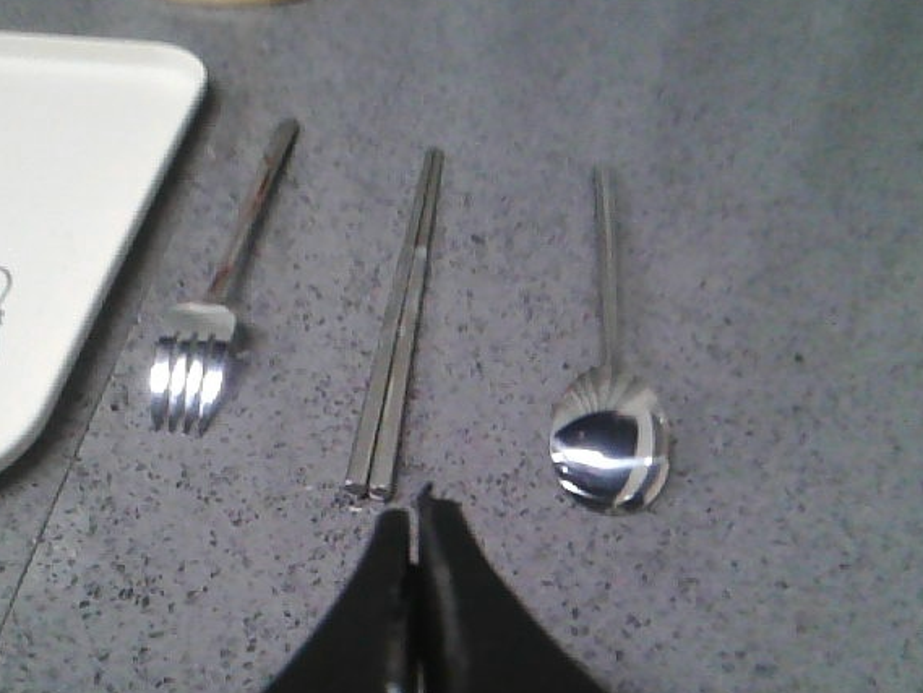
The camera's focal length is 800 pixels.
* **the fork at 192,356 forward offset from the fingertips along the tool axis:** 0.154 metres
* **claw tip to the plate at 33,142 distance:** 0.314 metres
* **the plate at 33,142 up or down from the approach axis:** up
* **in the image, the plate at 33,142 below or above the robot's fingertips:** above
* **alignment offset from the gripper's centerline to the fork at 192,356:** 0.076 metres to the left, then 0.027 metres down
